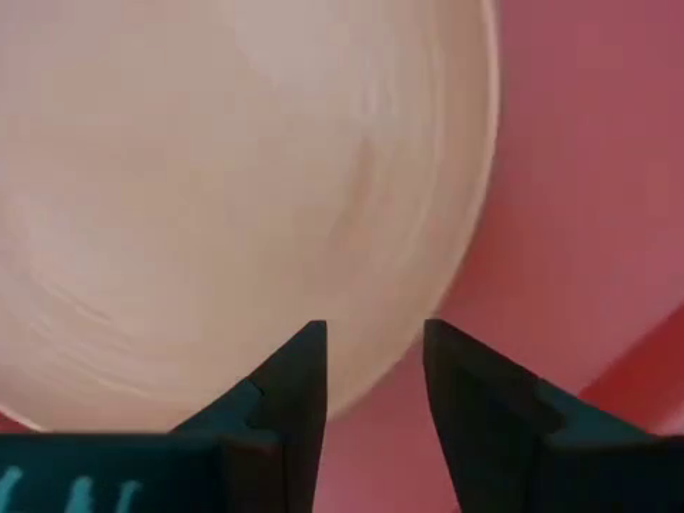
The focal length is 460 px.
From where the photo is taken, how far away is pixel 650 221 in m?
0.151

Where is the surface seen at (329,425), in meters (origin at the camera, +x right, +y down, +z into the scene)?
(-0.005, 0.069, 0.187)

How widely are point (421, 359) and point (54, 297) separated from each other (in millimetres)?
143

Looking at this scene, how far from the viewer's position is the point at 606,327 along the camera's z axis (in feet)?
0.525

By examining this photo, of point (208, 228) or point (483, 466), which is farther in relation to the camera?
point (208, 228)

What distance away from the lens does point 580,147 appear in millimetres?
151

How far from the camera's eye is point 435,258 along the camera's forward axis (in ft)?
0.510

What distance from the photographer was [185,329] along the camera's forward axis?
16.8 cm

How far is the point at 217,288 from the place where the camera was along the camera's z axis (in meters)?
0.166

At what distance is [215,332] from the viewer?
16.6cm

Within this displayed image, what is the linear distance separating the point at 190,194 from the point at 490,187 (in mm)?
106

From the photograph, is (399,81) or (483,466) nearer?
(483,466)

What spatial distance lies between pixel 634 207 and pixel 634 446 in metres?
0.133

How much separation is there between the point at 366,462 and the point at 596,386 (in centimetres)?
9.1

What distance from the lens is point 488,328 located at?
0.168 metres

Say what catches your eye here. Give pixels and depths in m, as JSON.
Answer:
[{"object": "tray", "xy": [612, 200], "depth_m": 0.152}, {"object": "plate", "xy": [156, 185], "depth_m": 0.167}]

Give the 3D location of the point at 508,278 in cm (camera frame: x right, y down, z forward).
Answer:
(5.8, 0.8, 16.3)
